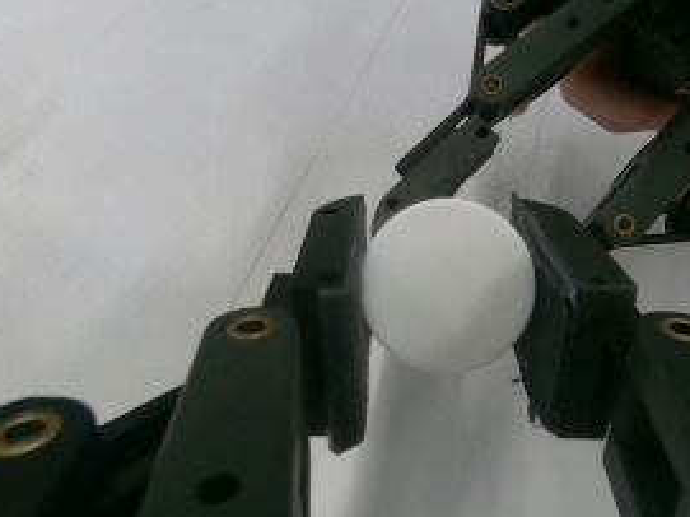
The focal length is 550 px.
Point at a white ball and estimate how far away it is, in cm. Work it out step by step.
Pixel: (446, 266)
Edges: (448, 199), (448, 370)
Apparent size = 370 - 199 = 171 px
Real size ~ 2.8 cm
Depth = focal length * real size / apparent size = 550 * 2.8 / 171 = 9.0 cm
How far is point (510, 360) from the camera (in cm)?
20.4
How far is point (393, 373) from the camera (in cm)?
19.0
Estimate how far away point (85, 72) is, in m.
0.23
